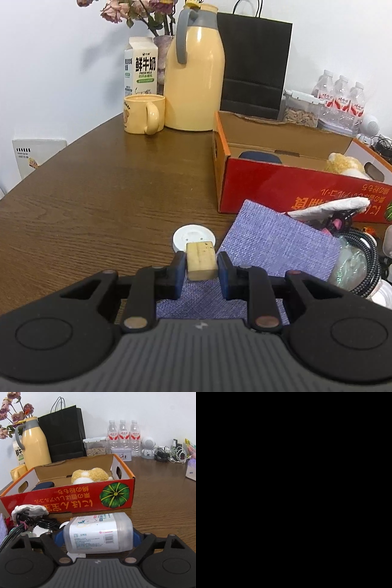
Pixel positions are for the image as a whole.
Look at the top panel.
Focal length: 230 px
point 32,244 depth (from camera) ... 19.2 cm.
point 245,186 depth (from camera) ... 23.7 cm.
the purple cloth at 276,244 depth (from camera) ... 17.5 cm.
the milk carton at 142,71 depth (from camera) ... 51.8 cm.
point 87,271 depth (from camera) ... 17.8 cm.
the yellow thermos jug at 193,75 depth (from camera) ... 44.1 cm.
